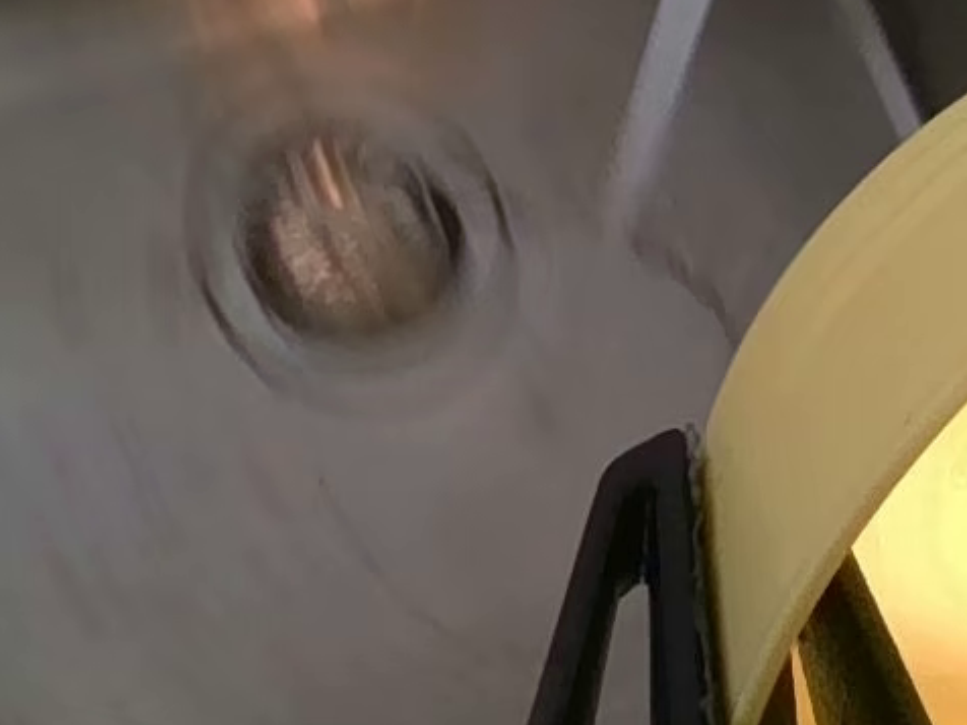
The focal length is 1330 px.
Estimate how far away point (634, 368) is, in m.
0.54
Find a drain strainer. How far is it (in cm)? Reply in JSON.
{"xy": [350, 226], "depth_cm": 52.5}
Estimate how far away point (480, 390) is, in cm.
52.2
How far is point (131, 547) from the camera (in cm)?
47.9
